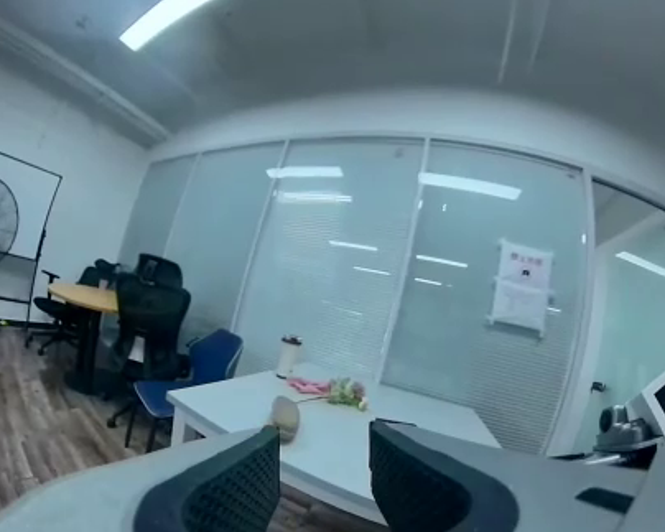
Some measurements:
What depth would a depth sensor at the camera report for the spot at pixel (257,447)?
The distance from the camera to the spot at pixel (257,447) is 2.7 inches.
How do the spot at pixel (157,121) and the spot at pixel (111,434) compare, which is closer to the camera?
Comparing the spot at pixel (157,121) and the spot at pixel (111,434), the smaller distance from the camera belongs to the spot at pixel (111,434).
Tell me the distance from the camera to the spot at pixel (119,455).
In this image, the depth of the spot at pixel (119,455) is roughly 33.0 inches.
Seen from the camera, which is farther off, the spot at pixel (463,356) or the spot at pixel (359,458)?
In this photo, of the spot at pixel (463,356) and the spot at pixel (359,458), the more distant one is the spot at pixel (463,356).
